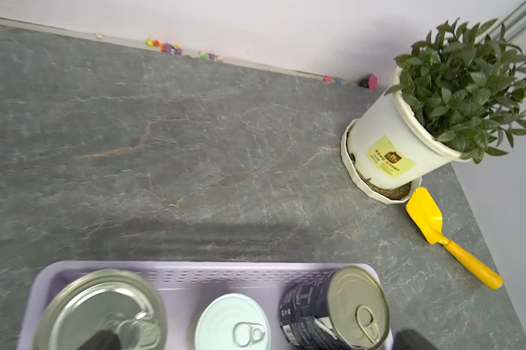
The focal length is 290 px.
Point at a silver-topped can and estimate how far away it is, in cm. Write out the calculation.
Position in the image: (88, 311)
Edge pixels: (43, 315), (163, 349)
Span in the image = sqrt((163 - 43)**2 + (349 - 315)**2) = 125 px
Actual span ~ 8.5 cm
Distance from the camera = focal length * actual span / span in the image = 290 * 8.5 / 125 = 19.7 cm
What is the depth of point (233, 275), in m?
0.31
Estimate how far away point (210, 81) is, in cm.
47.9
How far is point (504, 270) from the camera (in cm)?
54.7
